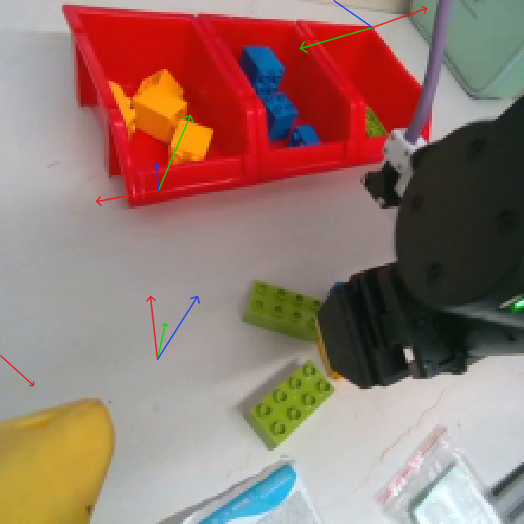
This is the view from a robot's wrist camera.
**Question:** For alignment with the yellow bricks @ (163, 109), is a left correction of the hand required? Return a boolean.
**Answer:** true

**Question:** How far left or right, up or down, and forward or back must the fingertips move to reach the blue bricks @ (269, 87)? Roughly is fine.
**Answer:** left by 0.06 m; up by 0.04 m; forward by 0.42 m

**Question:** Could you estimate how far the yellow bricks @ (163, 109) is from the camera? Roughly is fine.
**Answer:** 0.40 m

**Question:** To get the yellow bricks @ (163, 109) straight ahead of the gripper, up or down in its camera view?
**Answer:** up

